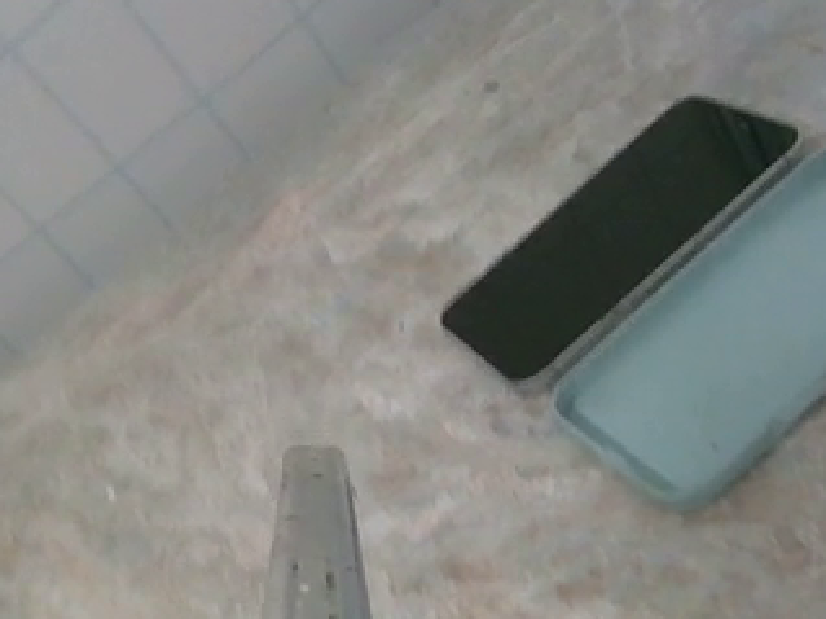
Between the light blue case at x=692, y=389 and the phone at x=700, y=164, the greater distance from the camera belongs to the phone.
